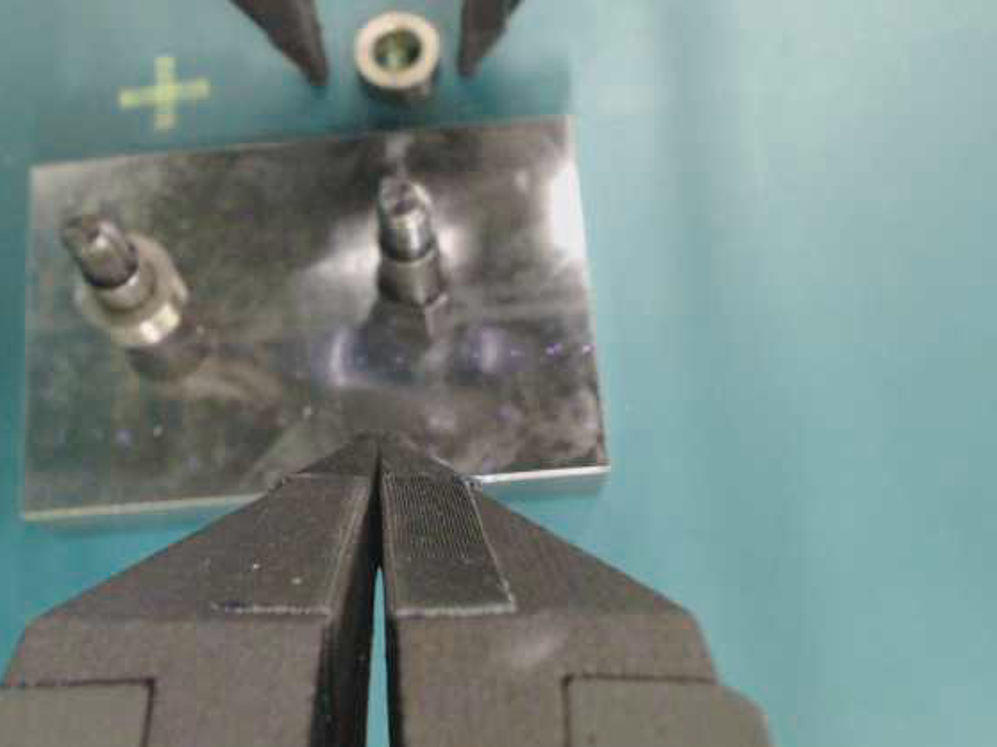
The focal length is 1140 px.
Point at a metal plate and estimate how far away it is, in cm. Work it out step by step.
Location: (268, 227)
Edge pixels: (27, 344), (588, 295)
Apparent span = √((588 - 27)² + (344 - 295)²) = 563 px
Physical span ≈ 14.8 cm
Distance = focal length × physical span / apparent span = 1140 × 14.8 / 563 = 30.0 cm
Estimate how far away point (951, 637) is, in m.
0.285
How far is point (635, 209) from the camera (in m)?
0.322
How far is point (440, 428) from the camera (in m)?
0.286
